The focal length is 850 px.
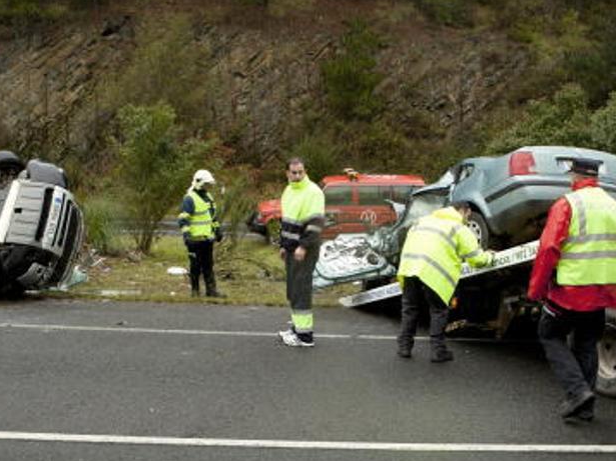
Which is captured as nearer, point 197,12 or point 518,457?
point 518,457

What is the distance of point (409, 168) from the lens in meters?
36.6

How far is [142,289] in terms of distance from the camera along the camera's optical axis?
12.1 m

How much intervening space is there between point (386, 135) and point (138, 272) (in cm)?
2533

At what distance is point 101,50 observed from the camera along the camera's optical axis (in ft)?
140

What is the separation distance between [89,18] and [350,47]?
14131mm

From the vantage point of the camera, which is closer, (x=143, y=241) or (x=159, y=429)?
(x=159, y=429)

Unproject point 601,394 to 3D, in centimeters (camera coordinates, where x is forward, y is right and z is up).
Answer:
(624, 216, -121)

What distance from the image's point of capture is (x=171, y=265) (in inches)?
592

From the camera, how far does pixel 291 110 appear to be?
133 ft

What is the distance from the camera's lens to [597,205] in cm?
543

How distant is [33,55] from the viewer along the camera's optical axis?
42.5 meters

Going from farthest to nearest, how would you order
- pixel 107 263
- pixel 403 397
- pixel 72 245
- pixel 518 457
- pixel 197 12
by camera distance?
pixel 197 12, pixel 107 263, pixel 72 245, pixel 403 397, pixel 518 457

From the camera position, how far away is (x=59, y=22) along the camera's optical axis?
43.4 m

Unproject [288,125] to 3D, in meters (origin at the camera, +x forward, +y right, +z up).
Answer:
(39.99, -0.89, 4.95)

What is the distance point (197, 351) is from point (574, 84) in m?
28.7

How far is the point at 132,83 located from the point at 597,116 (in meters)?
22.5

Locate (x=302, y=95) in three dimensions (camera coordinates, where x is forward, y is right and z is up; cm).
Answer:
(4109, -24, 655)

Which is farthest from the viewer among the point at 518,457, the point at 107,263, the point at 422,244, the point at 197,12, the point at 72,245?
the point at 197,12

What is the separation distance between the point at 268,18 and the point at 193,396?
39.9m

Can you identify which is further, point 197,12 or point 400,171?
point 197,12

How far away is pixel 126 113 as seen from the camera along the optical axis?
17413 millimetres

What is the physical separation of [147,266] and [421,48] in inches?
1222
